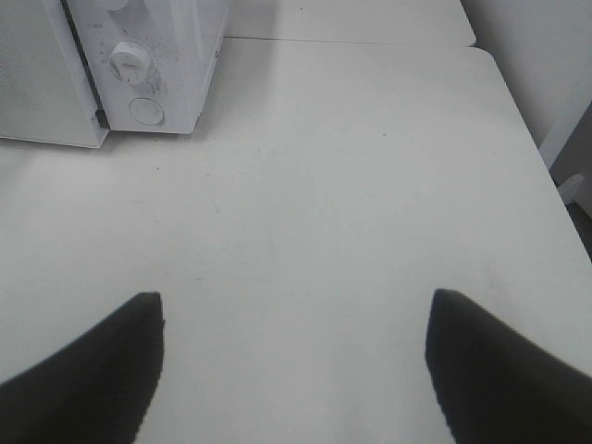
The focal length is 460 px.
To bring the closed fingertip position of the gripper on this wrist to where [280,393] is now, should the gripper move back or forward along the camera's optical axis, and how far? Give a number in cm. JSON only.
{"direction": "forward", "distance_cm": 22.5}

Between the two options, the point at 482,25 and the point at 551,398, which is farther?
the point at 482,25

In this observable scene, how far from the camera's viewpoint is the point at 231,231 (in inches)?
17.64

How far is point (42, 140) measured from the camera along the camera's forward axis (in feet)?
1.732

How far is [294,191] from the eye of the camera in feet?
1.593

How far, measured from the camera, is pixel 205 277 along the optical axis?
413 millimetres

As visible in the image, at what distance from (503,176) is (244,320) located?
1.067 ft

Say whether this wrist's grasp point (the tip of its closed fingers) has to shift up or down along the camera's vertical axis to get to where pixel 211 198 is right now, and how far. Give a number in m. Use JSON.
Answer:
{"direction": "up", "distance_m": 0.037}

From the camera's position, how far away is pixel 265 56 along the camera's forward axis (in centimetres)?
66.3

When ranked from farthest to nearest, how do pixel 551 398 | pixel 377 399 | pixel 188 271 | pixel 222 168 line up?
pixel 222 168
pixel 188 271
pixel 377 399
pixel 551 398

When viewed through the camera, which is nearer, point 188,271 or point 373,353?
point 373,353

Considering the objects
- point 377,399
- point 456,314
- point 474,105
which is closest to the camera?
point 456,314

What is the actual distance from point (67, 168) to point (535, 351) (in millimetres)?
512

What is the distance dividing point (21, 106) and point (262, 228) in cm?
29.6

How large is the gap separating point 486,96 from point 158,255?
1.512ft

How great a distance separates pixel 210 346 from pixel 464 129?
394 mm

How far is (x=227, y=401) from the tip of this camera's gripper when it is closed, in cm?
25.3

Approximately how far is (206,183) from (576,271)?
0.368 meters

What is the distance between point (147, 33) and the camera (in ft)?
1.418

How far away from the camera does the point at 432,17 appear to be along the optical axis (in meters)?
0.749

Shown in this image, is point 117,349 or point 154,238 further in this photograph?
point 154,238

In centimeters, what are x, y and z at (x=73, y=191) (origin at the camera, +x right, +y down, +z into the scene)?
(-23.0, -1.4, 48.2)

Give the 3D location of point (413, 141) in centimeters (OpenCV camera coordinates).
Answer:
(13.9, -7.5, 54.8)

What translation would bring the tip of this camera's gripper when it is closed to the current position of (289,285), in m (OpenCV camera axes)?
(-0.005, 0.041, 0.288)

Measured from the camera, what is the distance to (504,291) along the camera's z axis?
0.411 meters

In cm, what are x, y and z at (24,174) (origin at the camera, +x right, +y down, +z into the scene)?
(-28.8, -3.2, 49.6)

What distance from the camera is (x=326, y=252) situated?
433 mm
